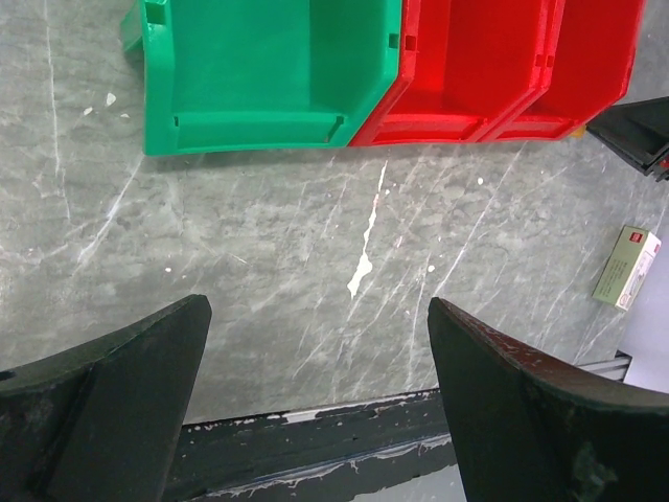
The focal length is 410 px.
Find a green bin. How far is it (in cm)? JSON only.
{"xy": [245, 73], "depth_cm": 24.6}
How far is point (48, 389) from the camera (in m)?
0.07
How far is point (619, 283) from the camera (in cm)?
56.0
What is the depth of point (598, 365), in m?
0.67
